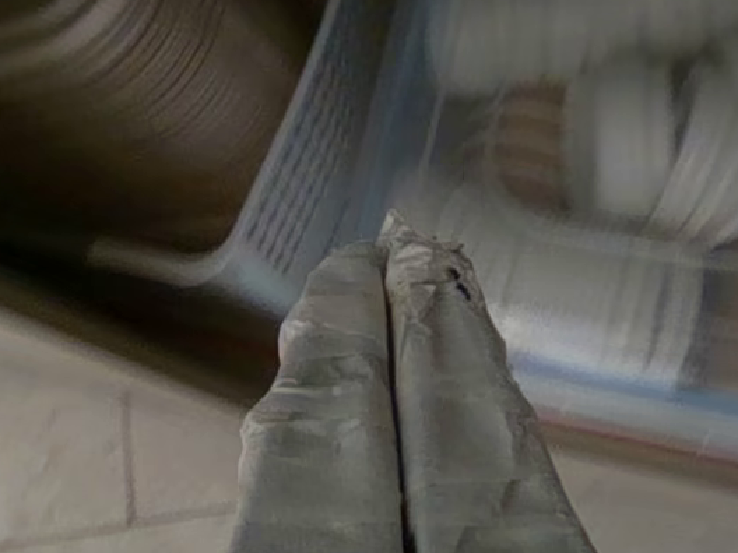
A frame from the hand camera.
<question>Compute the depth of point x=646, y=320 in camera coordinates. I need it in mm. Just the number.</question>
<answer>408</answer>
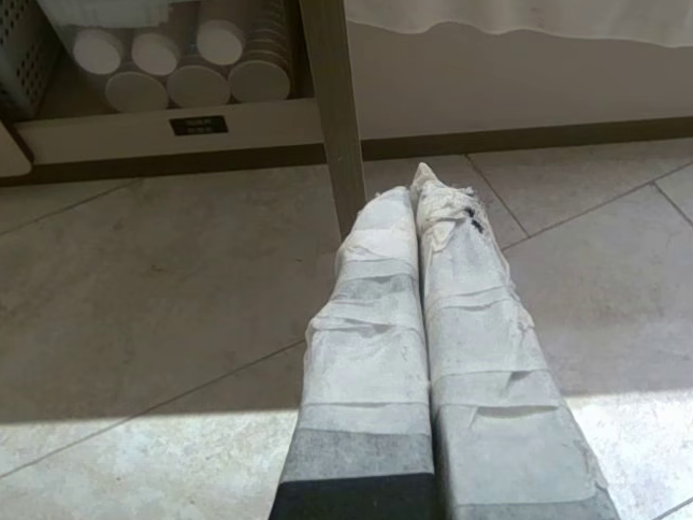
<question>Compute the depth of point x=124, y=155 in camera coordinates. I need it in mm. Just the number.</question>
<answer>947</answer>
